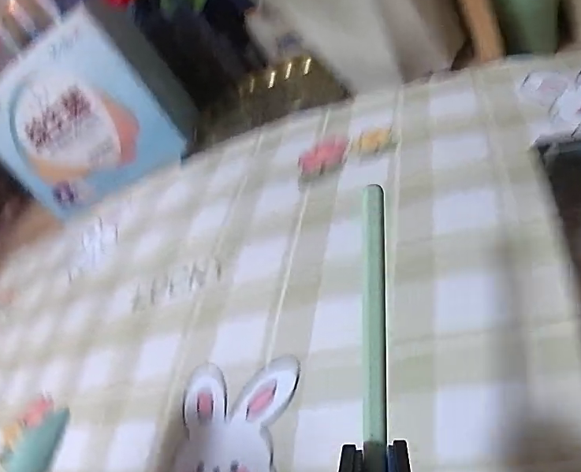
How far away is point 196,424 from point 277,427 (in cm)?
5.3

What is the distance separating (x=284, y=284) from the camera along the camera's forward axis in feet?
0.94

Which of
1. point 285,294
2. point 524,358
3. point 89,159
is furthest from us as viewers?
point 89,159

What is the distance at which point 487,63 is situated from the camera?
0.37 metres

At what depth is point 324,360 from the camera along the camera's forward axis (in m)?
0.23

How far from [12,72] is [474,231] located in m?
0.58

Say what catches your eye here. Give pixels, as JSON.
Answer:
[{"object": "green chopstick", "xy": [374, 312]}]

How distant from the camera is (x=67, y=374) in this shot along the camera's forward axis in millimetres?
349

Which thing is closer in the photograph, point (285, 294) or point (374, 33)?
point (285, 294)

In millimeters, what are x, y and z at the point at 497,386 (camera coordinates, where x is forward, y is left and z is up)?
(177, -83, -59)

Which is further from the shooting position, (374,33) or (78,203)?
(78,203)

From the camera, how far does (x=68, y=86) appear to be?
538 mm

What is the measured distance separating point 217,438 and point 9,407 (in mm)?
268

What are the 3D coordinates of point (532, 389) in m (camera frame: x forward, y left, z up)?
(0.168, -0.095, -0.058)

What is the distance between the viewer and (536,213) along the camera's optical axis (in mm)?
232

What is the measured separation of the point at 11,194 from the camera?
930mm

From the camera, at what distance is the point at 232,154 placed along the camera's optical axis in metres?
0.46

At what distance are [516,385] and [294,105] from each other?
42.3 cm
